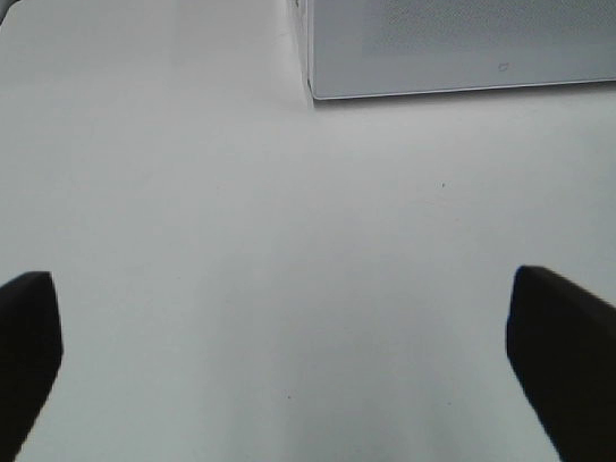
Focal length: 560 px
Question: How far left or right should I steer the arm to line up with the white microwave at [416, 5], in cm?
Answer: 10.9 cm to the right, approximately.

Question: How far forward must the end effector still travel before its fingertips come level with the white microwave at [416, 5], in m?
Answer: The white microwave at [416, 5]: 0.362 m.

